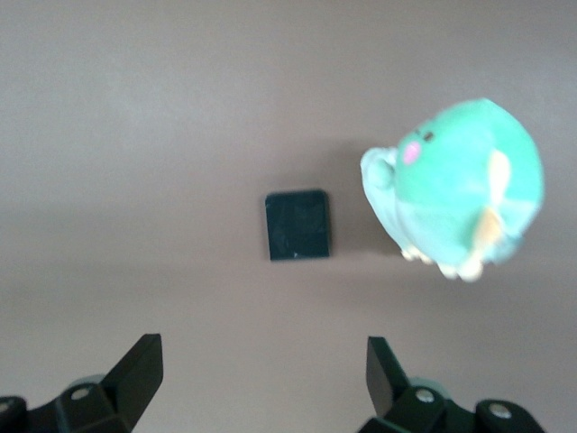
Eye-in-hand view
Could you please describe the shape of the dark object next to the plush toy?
Roughly square with slightly rounded corners
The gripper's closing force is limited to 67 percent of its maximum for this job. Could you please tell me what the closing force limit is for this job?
The closing force is limited to 67 percent of its maximum.
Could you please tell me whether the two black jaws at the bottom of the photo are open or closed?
The jaws are open, with a wide gap between them.
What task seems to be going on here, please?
Reaching to pick up an object
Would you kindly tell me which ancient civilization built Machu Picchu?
Machu Picchu was built by the Inca civilization.
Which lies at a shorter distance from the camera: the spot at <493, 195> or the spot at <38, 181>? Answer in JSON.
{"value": "spot at <493, 195>"}
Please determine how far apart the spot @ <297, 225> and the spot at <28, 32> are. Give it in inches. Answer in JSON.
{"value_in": 15.2}
